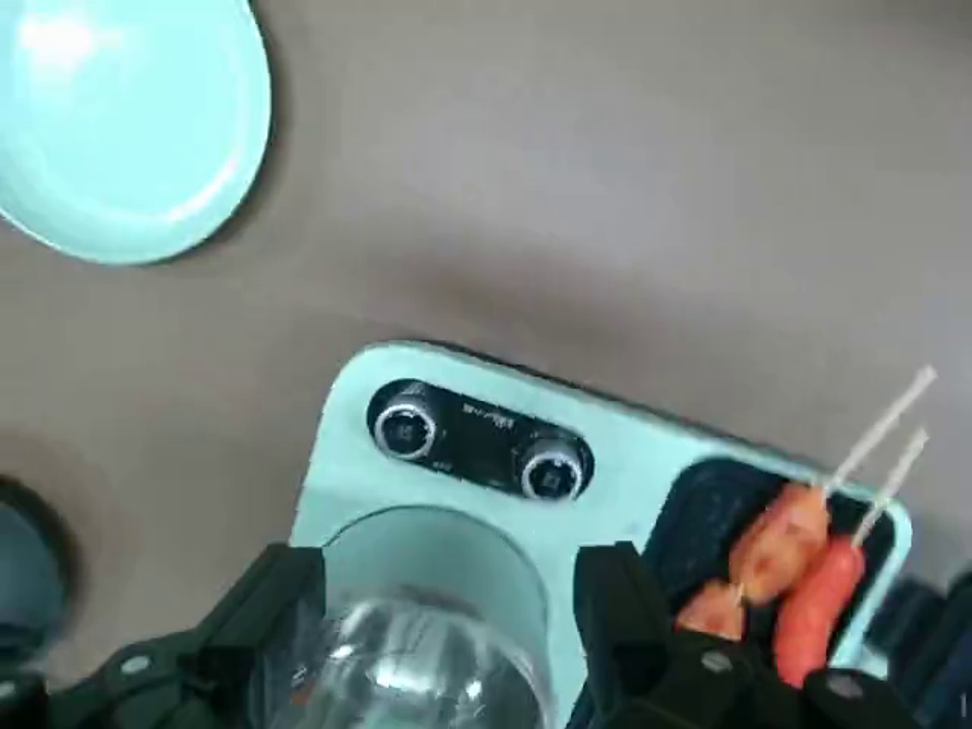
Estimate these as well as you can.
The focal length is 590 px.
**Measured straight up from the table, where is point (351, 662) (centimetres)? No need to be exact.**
15cm

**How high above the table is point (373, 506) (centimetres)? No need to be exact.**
5cm

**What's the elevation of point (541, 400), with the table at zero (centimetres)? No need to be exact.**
5cm

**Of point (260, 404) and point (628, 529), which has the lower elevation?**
Point (260, 404)

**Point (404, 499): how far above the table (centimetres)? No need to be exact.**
5cm

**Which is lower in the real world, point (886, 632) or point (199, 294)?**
Point (199, 294)

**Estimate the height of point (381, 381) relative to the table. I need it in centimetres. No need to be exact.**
5cm

